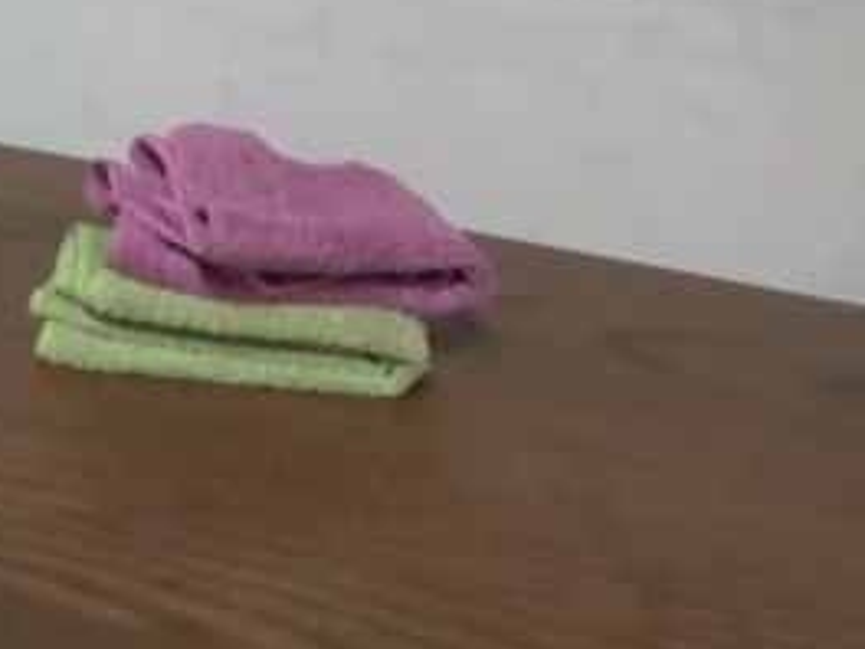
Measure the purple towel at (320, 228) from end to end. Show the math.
Physical span ≈ 16.9 cm
Endpoints: (90, 190), (484, 256)
Span in the image = √((484 - 90)² + (256 - 190)²) = 399 px
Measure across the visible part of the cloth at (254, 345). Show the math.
Physical span ≈ 15.6 cm
Endpoints: (45, 285), (407, 390)
Span in the image = √((407 - 45)² + (390 - 285)²) = 377 px
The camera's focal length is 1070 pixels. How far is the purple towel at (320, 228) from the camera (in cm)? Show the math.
Depth = focal length × physical span / span in the image = 1070 × 16.9 / 399 = 45.3 cm
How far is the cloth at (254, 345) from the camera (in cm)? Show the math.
Depth = focal length × physical span / span in the image = 1070 × 15.6 / 377 = 44.3 cm
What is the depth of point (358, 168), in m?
0.50
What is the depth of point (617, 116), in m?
0.61
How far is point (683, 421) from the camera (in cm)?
47.3
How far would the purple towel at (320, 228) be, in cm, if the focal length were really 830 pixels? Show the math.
Depth = focal length × physical span / span in the image = 830 × 16.9 / 399 = 35.2 cm
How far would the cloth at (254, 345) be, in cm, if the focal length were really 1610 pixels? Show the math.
Depth = focal length × physical span / span in the image = 1610 × 15.6 / 377 = 66.6 cm
